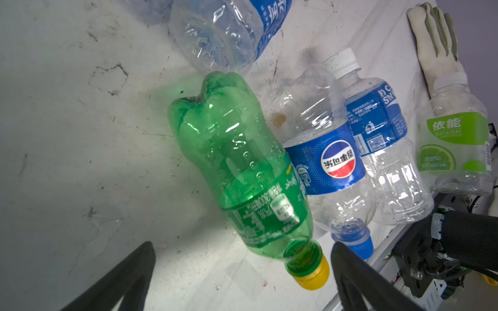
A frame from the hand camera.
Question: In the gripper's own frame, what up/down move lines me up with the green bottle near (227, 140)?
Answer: Up: 48mm.

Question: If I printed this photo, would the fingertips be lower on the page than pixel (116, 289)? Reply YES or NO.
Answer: NO.

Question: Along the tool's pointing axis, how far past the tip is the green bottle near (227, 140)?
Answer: 33mm.

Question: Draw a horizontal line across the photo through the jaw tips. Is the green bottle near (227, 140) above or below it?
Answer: Above.

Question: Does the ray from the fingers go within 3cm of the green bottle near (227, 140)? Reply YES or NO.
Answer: NO.

